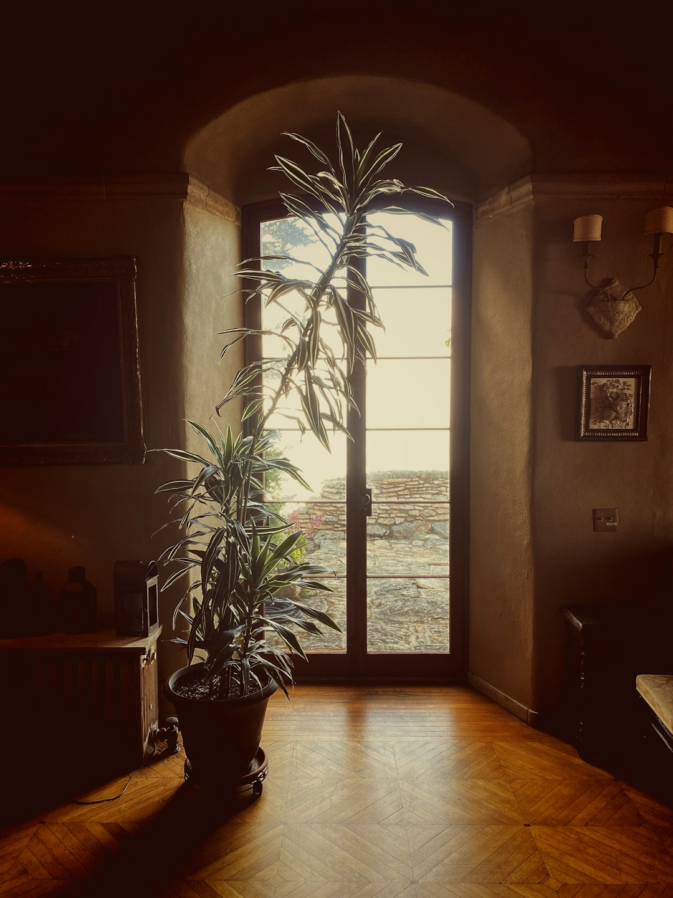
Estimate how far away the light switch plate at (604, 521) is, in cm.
294.9
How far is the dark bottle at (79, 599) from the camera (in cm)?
271.1
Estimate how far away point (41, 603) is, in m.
2.699
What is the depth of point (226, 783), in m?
2.398
